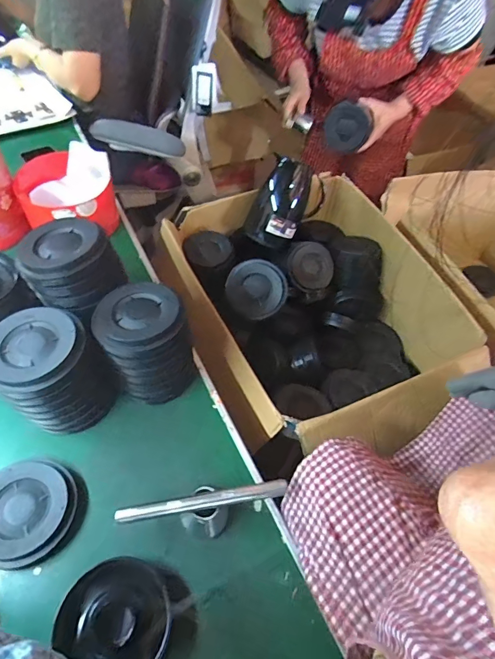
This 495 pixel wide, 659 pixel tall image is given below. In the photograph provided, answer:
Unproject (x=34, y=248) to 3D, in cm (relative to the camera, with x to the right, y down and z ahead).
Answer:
(-29.1, -11.1, 54.1)

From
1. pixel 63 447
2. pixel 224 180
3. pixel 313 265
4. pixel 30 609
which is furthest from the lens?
pixel 224 180

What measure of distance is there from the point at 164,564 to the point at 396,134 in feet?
5.168

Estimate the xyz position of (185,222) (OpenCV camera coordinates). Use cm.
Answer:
(-15.0, -26.0, 95.5)

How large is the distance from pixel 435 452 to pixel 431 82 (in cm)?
111.8

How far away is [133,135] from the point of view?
3.619 feet

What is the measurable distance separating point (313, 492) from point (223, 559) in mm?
141

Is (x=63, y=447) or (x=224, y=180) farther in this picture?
(x=224, y=180)

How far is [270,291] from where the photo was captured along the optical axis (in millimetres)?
830

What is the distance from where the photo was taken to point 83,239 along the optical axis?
551 mm

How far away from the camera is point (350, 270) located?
1.028 m

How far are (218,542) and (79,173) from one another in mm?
724

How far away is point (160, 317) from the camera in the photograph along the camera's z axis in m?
0.526

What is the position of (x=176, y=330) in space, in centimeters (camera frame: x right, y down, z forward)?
(-9.5, 0.2, 52.7)

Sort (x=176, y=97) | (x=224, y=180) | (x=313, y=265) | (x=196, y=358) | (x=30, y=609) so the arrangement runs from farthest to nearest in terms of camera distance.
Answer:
(x=224, y=180) > (x=176, y=97) > (x=313, y=265) > (x=196, y=358) > (x=30, y=609)

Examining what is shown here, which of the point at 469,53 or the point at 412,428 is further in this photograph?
the point at 469,53

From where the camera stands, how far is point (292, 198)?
111.2 centimetres

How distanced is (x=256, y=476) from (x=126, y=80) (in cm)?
113.9

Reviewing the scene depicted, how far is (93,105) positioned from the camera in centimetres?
113.6

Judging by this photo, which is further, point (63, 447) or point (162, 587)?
point (63, 447)

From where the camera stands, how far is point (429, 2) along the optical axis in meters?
1.011

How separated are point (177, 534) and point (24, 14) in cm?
148.0

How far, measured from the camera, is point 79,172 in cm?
79.8
